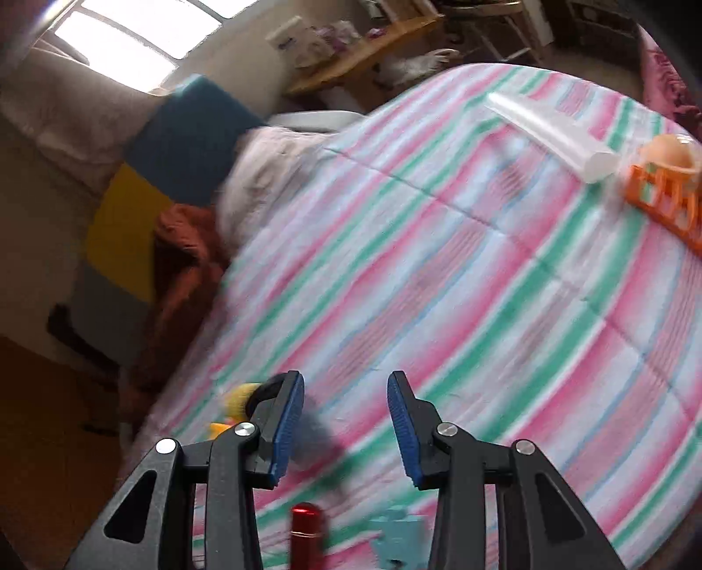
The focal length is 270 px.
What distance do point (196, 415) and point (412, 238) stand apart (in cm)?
35.5

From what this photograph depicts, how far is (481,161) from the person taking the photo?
8.11 inches

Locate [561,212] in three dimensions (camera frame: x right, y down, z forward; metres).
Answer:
(0.166, -0.072, 0.148)

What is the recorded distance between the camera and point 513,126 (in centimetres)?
19.5

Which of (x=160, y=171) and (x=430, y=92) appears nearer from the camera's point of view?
(x=430, y=92)

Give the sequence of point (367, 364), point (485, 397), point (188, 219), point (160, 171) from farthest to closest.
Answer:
point (160, 171) → point (188, 219) → point (367, 364) → point (485, 397)

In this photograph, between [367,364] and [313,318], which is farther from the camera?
[313,318]

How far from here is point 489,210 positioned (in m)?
0.186

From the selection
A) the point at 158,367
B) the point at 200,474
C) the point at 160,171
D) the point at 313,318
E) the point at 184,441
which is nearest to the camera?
the point at 200,474

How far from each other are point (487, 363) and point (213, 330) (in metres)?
0.351

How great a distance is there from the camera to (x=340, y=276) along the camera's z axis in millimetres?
257

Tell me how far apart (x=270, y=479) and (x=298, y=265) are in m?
0.256

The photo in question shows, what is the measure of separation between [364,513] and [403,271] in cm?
19.3

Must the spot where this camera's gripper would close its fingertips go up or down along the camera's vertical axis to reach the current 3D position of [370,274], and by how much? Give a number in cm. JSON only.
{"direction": "up", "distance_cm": 6.4}

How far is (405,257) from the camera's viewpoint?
0.221m

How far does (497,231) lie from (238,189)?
0.509 metres

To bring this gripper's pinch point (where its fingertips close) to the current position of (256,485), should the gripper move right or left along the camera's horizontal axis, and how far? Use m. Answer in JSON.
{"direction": "left", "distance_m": 0.027}

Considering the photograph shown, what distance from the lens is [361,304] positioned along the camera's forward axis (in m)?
0.229

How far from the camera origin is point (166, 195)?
0.666m

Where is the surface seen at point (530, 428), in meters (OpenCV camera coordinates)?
(0.108, 0.071, 0.118)

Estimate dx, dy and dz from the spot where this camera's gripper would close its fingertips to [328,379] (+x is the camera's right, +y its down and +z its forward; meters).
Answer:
(-0.015, 0.025, 0.091)

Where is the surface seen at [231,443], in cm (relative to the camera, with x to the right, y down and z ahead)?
(-3.4, 4.2, 6.9)

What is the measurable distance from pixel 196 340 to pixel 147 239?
1.951 feet

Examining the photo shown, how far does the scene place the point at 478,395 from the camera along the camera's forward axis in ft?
0.482

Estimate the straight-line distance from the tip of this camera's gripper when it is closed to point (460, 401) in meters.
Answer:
0.079

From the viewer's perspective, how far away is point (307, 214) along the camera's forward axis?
32.8 centimetres

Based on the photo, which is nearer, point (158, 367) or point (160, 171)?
point (158, 367)
